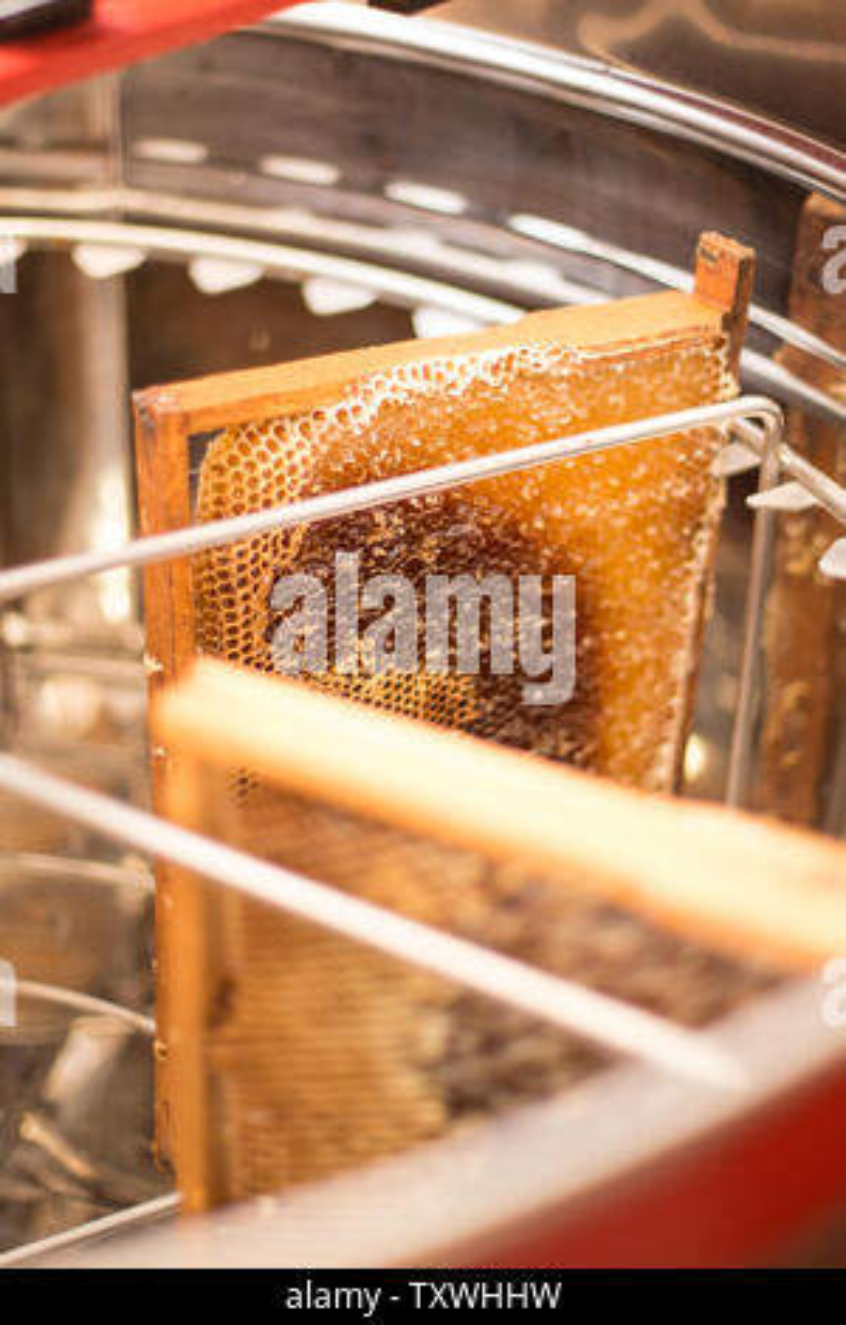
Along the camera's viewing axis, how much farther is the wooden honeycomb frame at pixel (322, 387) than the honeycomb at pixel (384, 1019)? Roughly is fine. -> 29 centimetres
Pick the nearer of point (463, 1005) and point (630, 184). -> point (463, 1005)
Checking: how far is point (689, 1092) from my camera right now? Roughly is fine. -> 67 centimetres
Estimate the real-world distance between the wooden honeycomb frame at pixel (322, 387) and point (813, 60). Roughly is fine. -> 43 centimetres
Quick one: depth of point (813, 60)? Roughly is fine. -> 136 centimetres
